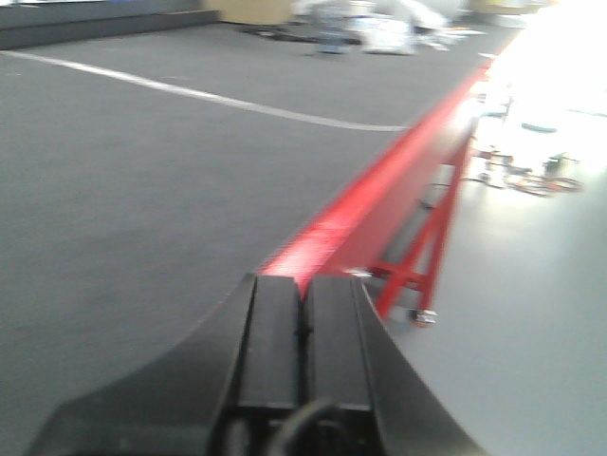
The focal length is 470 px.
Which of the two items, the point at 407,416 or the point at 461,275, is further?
the point at 461,275

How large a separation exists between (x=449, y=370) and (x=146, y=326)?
1.301 m

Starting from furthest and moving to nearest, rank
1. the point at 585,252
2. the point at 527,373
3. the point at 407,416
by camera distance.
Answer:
the point at 585,252, the point at 527,373, the point at 407,416

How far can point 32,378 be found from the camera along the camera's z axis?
0.258 meters

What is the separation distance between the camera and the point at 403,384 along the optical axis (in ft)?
0.268

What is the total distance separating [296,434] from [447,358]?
1511 millimetres

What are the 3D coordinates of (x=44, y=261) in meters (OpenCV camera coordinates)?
(-0.184, 0.041, 0.354)

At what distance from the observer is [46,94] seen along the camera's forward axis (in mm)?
763

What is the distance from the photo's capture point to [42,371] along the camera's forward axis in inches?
10.30

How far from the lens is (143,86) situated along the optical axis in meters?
0.813

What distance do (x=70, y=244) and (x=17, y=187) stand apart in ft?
0.474

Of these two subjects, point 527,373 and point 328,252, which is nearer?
point 328,252

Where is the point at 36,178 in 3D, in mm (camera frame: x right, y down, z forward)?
(-260, -29, 484)

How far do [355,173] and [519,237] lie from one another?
191.2cm

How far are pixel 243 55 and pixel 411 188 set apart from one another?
63.2cm

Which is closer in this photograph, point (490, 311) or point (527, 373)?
point (527, 373)

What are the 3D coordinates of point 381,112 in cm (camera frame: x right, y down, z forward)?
(14.6, -15.3, 77.2)

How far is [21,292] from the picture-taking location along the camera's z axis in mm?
320

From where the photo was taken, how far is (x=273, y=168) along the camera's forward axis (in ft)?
1.776

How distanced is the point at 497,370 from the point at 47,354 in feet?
4.663

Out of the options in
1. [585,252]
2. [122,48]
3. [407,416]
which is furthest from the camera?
[585,252]

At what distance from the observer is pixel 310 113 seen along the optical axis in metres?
0.750

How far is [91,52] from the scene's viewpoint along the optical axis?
3.447 ft
